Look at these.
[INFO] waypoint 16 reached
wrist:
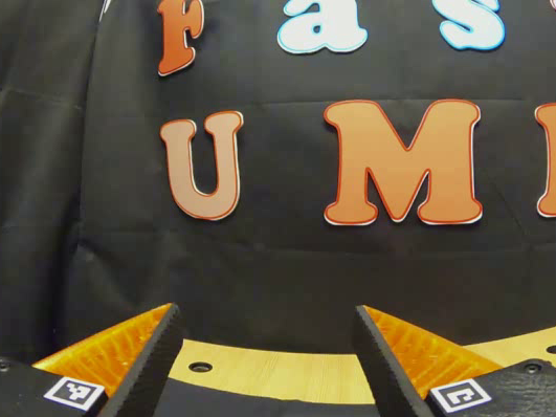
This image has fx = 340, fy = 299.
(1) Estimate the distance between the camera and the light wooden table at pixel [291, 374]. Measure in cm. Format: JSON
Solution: {"answer_cm": 75.3}
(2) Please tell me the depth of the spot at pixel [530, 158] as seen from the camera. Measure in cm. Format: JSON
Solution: {"answer_cm": 65.7}
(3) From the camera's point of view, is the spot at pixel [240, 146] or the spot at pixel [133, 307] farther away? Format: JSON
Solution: {"answer": "spot at pixel [133, 307]"}
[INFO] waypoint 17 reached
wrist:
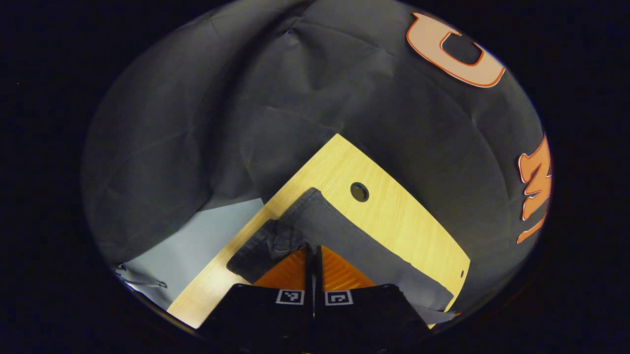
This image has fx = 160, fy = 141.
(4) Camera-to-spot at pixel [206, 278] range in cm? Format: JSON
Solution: {"answer_cm": 15.5}
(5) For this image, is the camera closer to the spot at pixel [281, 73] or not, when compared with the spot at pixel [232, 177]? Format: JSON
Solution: {"answer": true}
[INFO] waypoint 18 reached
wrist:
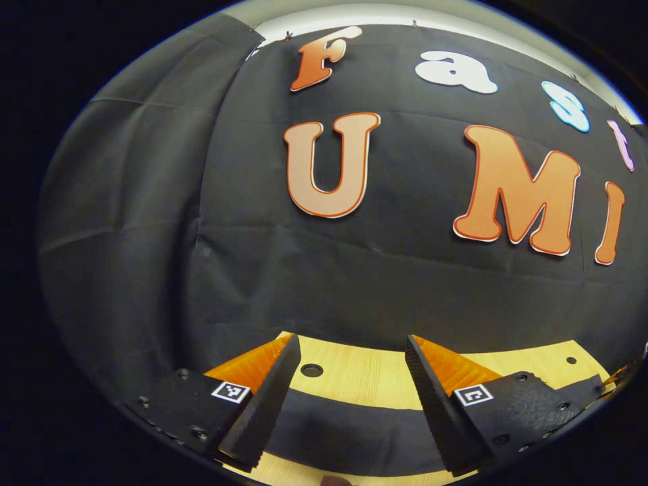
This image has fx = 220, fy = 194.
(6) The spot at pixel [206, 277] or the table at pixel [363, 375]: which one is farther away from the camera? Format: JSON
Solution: {"answer": "spot at pixel [206, 277]"}
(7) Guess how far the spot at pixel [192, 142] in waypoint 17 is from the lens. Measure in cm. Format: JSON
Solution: {"answer_cm": 38.8}
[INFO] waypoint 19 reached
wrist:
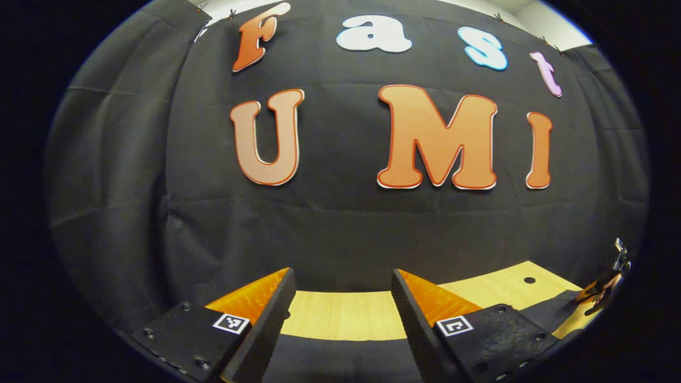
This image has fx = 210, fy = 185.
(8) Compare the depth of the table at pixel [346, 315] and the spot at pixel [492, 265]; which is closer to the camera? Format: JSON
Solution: {"answer": "table at pixel [346, 315]"}
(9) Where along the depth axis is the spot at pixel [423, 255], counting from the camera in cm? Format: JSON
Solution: {"answer_cm": 55.0}
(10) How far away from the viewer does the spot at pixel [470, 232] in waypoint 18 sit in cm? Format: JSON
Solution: {"answer_cm": 40.1}
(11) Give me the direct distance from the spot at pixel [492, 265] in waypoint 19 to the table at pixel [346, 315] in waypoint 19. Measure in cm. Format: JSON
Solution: {"answer_cm": 56.4}
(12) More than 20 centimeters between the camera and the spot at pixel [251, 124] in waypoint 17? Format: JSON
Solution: {"answer": true}
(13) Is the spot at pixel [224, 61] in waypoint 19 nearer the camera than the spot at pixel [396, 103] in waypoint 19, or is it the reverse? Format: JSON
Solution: {"answer": "spot at pixel [396, 103] in waypoint 19"}
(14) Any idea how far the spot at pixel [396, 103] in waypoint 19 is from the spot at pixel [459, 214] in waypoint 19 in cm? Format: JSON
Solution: {"answer_cm": 40.3}
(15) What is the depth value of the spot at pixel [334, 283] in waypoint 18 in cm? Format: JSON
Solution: {"answer_cm": 56.0}
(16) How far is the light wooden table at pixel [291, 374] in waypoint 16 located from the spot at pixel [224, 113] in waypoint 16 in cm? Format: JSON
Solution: {"answer_cm": 79.4}
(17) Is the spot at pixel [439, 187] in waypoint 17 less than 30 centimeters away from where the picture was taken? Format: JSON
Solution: {"answer": false}
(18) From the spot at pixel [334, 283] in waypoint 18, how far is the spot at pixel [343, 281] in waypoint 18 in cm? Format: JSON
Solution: {"answer_cm": 2.7}
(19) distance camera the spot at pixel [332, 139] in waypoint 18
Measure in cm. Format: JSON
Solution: {"answer_cm": 51.9}
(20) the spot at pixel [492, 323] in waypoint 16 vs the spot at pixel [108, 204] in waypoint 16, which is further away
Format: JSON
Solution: {"answer": "spot at pixel [108, 204] in waypoint 16"}
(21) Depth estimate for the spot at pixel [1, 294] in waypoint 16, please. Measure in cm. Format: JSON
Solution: {"answer_cm": 67.0}
